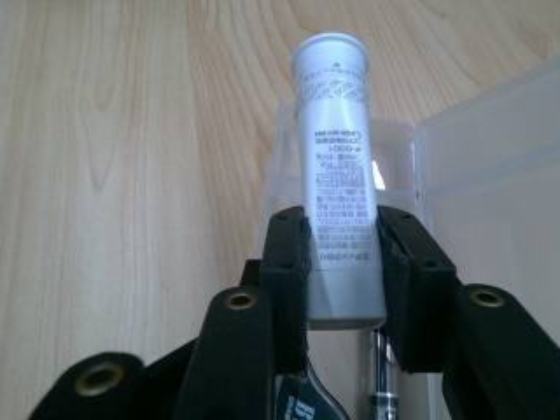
Query: What's the depth of the spot at pixel column 77, row 146 in this frame (cm)? Just the number.
Result: 19.8
Query: For this image, determine the depth of the spot at pixel column 174, row 338. Report lengths in cm. Just the number.
Result: 16.1
Query: Does the spot at pixel column 527, row 116 lie farther from the camera than the spot at pixel column 147, row 154?
Result: No.
Query: What's the depth to the spot at pixel column 238, row 256 (cm)? Just the number.
Result: 17.8
Query: distance from the spot at pixel column 147, row 154 to the spot at pixel column 77, row 146 (cm)? Just the number.
Result: 3.5
Query: The spot at pixel column 364, row 382 and the spot at pixel column 238, row 256: distance (cm)? Just the number.
Result: 7.8
